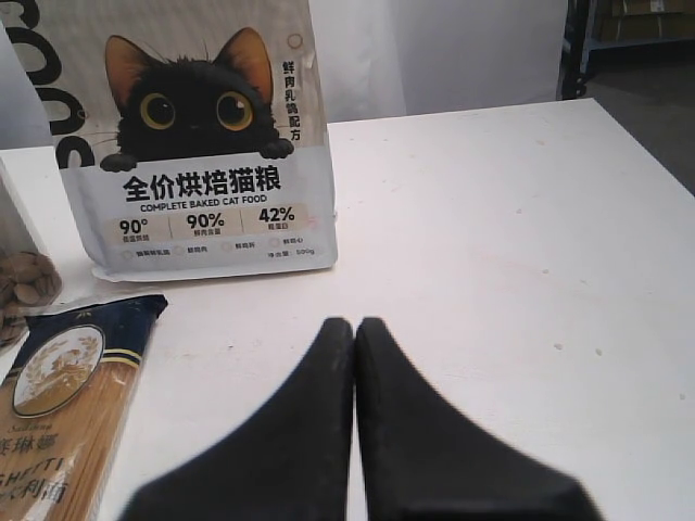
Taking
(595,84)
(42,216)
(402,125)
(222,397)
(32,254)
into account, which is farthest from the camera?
(595,84)

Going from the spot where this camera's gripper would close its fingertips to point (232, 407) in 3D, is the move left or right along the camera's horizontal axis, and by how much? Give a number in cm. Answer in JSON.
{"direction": "left", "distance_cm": 6.9}

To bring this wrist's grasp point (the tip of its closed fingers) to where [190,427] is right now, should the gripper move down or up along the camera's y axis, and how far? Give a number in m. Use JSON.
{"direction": "down", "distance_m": 0.076}

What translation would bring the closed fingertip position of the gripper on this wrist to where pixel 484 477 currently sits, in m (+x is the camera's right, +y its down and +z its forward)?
(0.013, -0.009, -0.064)

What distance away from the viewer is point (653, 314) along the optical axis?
359mm

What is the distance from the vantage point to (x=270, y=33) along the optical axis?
343 mm

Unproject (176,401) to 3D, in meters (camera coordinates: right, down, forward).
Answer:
(-0.104, 0.099, 0.329)

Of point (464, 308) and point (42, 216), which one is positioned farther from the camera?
point (42, 216)

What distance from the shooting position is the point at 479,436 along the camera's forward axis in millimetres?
69

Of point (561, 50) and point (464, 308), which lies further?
point (561, 50)

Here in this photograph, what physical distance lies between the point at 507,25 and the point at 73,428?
731mm

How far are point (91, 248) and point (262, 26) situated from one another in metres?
0.208

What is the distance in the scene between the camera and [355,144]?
0.605 metres

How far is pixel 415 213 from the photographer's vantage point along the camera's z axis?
18.88 inches

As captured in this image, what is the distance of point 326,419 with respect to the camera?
7.4cm

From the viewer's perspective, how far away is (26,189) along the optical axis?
0.574 metres

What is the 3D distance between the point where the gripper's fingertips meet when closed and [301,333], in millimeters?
251

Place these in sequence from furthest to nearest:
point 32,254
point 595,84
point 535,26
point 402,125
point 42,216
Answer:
point 595,84 > point 535,26 > point 402,125 > point 42,216 > point 32,254

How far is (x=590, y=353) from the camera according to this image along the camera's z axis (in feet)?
1.101

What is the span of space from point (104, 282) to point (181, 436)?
17.8 cm

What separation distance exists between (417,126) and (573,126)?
171 mm

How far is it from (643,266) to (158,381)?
0.351m

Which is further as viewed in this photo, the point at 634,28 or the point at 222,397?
the point at 634,28

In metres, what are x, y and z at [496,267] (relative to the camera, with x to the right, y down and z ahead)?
(0.115, 0.022, 0.409)

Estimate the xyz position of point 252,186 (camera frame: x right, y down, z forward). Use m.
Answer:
(-0.067, -0.038, 0.385)

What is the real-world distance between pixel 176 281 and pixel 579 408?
0.298m

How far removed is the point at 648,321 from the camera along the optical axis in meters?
0.354
